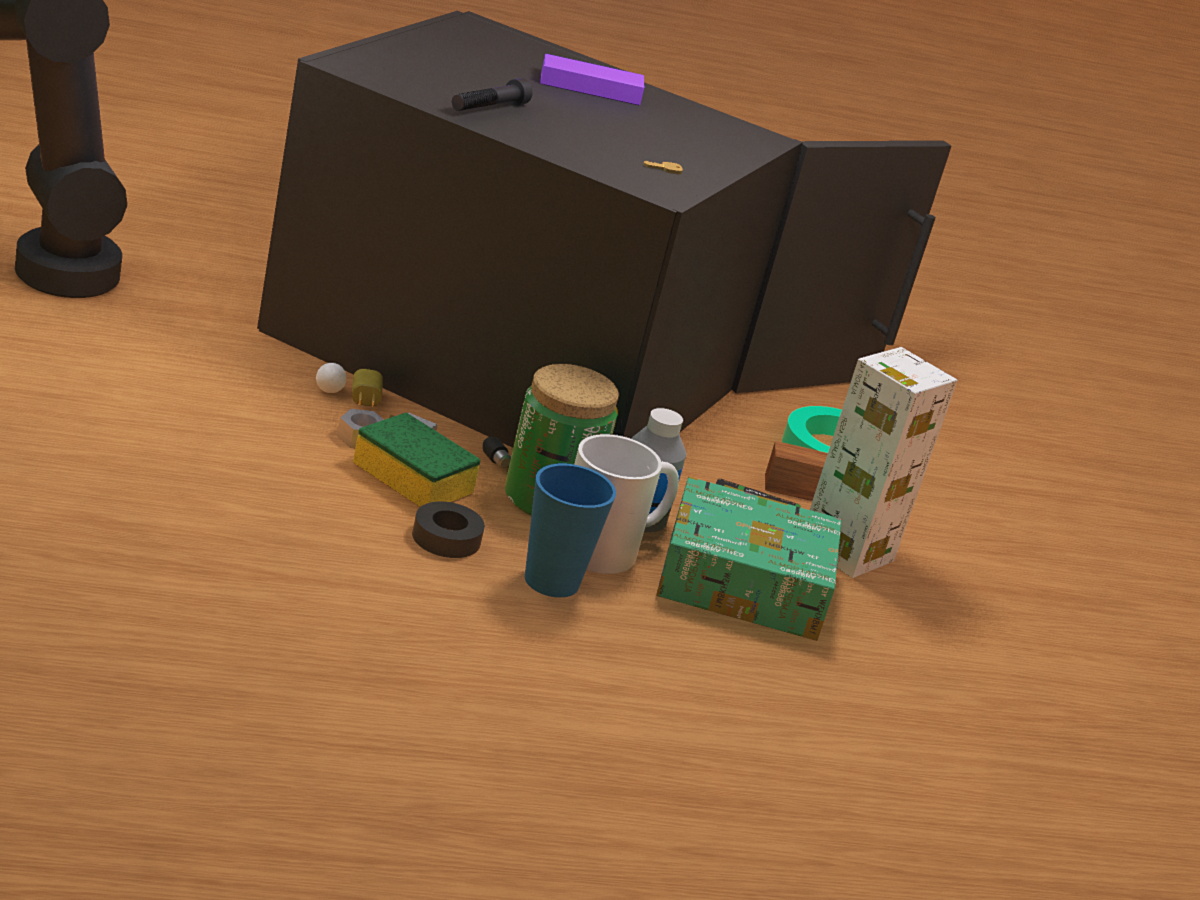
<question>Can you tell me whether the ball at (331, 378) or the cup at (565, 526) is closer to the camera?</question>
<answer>The ball at (331, 378) and the cup at (565, 526) differ in depth, and the closer of them is the cup.</answer>
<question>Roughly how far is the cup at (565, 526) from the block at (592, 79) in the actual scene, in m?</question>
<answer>From the cup at (565, 526) to the block at (592, 79) it is 0.53 m.</answer>
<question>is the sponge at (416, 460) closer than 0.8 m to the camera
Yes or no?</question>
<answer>no</answer>
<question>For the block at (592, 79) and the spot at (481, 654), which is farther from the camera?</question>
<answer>Of the block at (592, 79) and the spot at (481, 654), the one with the larger depth is the block at (592, 79).</answer>
